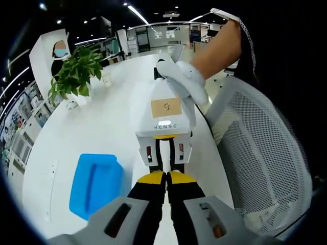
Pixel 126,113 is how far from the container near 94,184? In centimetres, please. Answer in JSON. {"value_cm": 28}
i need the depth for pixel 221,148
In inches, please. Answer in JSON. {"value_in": 12}
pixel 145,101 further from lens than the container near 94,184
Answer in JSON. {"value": false}
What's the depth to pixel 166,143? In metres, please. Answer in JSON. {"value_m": 0.29}
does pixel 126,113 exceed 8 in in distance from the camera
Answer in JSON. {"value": true}
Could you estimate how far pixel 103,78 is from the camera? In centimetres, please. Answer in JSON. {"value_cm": 59}
